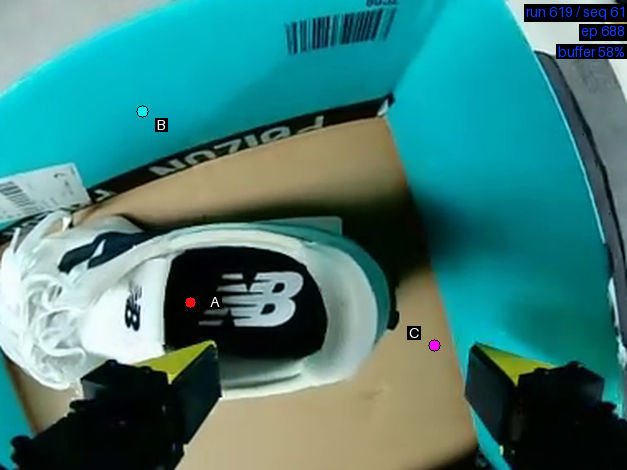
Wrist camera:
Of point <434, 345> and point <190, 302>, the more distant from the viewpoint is point <434, 345>.
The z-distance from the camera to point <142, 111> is 0.131 meters.
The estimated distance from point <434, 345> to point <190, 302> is 0.159 meters.
